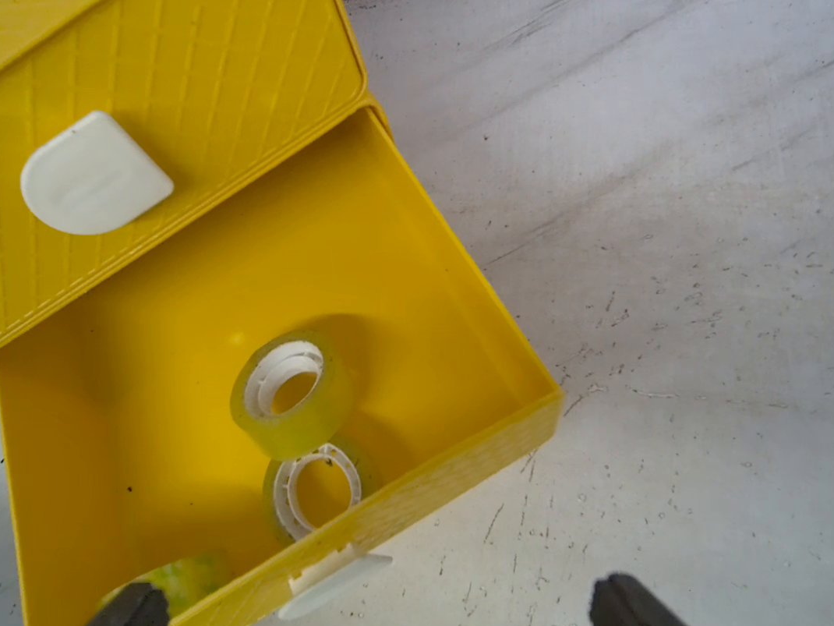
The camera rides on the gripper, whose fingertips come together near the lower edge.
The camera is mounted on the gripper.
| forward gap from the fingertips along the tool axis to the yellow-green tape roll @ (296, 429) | 0.096 metres |
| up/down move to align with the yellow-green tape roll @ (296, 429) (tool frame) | down: 0.040 metres |
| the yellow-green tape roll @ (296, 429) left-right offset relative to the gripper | left: 0.030 metres |
